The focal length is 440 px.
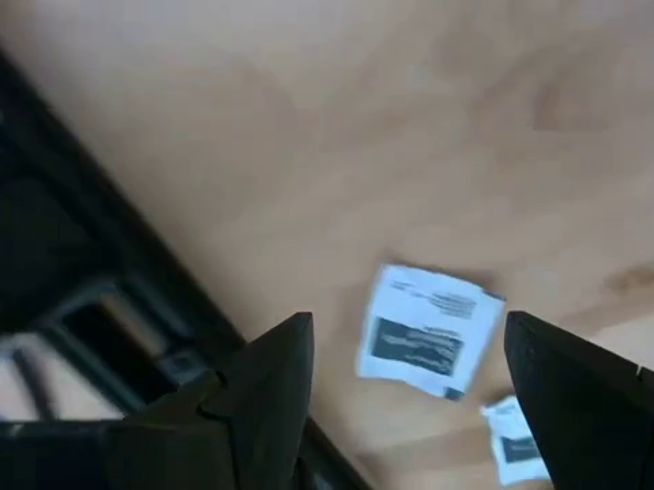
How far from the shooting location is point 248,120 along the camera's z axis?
5.85 inches

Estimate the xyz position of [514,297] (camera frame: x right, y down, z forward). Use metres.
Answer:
(0.070, 0.020, 0.158)

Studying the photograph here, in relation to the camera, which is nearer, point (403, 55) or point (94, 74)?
point (403, 55)

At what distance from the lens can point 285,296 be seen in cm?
18.3

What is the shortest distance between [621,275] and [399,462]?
142 millimetres

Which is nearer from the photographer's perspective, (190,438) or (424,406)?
(190,438)

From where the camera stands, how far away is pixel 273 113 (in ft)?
0.477

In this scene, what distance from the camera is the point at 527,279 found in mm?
153

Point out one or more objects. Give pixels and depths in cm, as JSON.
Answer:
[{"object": "white packet", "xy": [427, 331], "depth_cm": 17.1}]

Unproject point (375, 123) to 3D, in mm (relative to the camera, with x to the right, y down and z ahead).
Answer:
(16, -38, 139)

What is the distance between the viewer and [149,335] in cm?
18.7

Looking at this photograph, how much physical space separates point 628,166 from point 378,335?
0.107 meters

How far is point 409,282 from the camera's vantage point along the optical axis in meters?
0.164

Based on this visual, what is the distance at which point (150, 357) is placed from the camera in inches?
7.64

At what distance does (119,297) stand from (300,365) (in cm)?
11.9

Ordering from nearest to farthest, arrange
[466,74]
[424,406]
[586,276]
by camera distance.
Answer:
[466,74] → [586,276] → [424,406]

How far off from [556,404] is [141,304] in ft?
0.511

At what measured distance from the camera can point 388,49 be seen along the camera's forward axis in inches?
5.00
